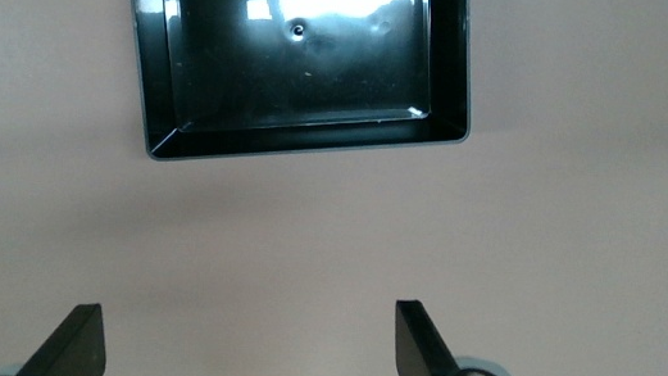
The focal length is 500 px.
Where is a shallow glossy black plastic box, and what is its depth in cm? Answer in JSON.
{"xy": [300, 19], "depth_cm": 55.9}
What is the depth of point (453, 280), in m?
0.612
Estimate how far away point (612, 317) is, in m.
0.619
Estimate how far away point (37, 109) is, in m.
0.579
